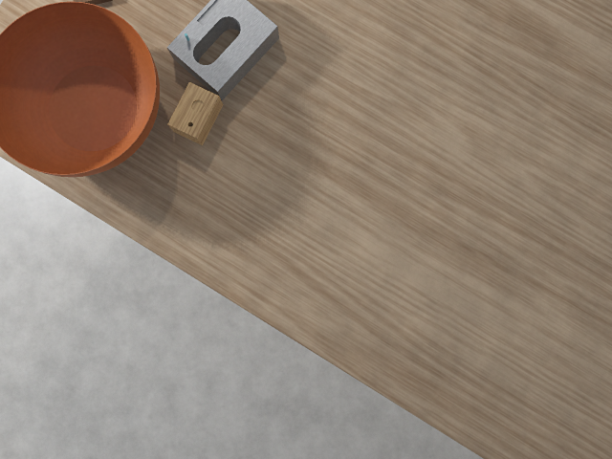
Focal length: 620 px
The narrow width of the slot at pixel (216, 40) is 3.8cm.
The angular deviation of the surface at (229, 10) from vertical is 90 deg.
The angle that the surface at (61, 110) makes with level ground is 0 deg.
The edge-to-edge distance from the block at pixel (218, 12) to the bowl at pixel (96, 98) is 3.2cm.
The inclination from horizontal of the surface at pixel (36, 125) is 41 deg.
